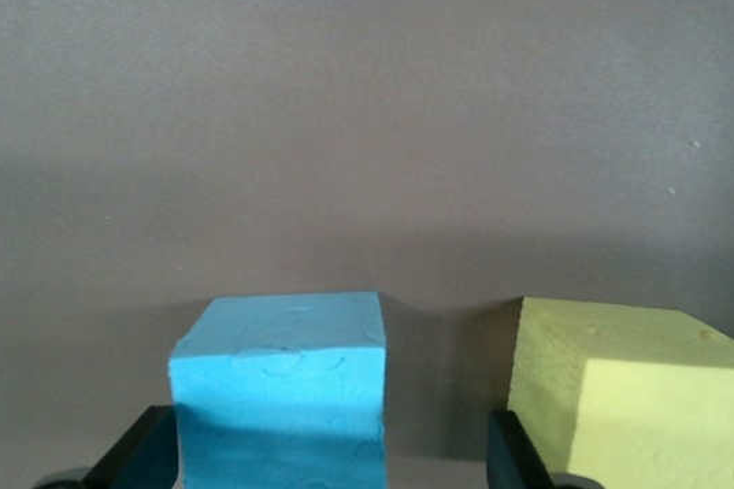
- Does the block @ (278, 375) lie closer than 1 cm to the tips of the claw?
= No
